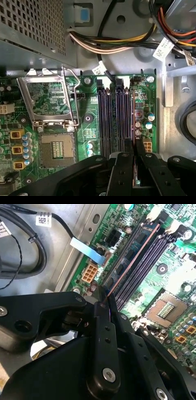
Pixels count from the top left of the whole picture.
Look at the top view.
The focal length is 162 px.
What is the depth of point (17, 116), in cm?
18.5
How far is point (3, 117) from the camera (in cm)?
18.5
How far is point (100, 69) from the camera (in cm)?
18.8
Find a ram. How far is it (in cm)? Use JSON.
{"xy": [132, 118], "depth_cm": 18.3}
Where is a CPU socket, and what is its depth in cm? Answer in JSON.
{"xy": [56, 148], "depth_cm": 19.0}
